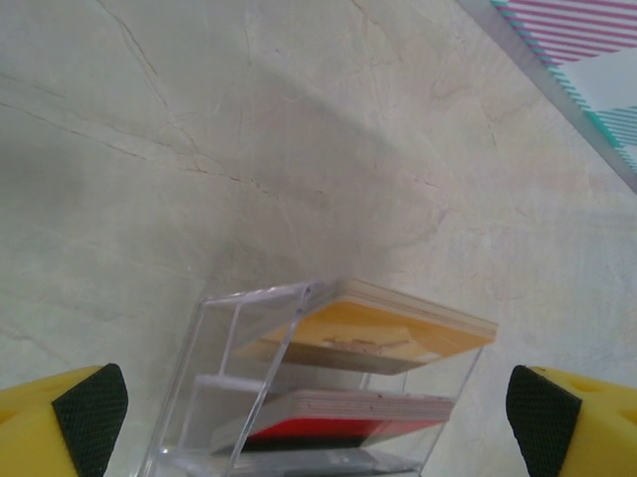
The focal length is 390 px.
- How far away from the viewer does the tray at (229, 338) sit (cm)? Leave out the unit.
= 16.7
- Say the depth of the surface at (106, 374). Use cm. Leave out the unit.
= 8.6
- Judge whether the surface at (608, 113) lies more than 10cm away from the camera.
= Yes
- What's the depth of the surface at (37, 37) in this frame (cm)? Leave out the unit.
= 11.9
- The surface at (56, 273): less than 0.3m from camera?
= Yes
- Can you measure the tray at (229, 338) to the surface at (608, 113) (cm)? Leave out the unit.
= 40.1
